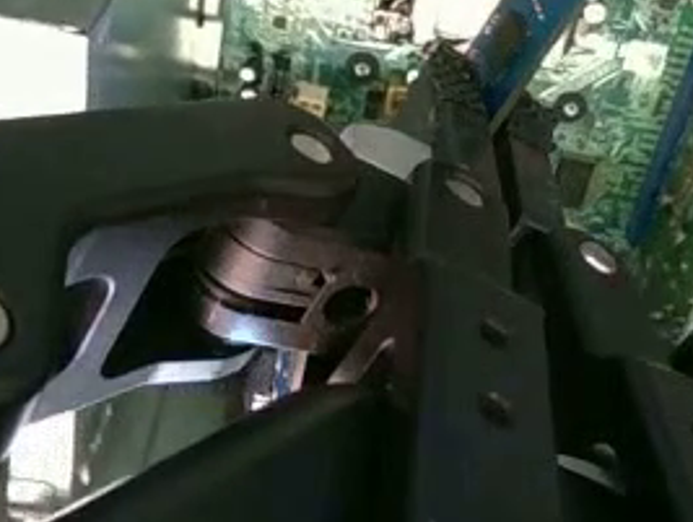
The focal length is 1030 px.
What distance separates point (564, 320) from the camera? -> Depth: 0.11 meters.
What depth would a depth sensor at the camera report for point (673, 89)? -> That's 0.35 meters.
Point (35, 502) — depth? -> 0.28 meters.
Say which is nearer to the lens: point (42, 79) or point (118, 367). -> Point (118, 367).
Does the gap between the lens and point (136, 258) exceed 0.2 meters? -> no
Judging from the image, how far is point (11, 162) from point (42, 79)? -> Around 0.12 meters.
